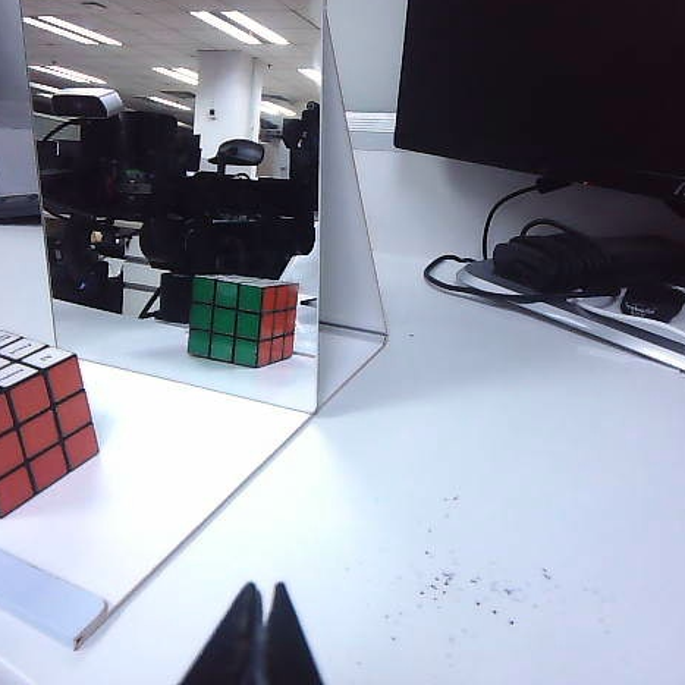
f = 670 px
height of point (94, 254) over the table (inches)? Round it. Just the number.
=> 3
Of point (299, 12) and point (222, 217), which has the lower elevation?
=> point (222, 217)
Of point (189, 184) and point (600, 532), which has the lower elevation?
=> point (600, 532)
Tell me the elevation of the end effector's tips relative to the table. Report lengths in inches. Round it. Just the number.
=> 5
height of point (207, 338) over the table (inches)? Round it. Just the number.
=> 1
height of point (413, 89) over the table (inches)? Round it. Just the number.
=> 5
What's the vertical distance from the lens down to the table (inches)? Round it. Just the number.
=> 8
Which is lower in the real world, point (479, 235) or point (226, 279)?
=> point (479, 235)
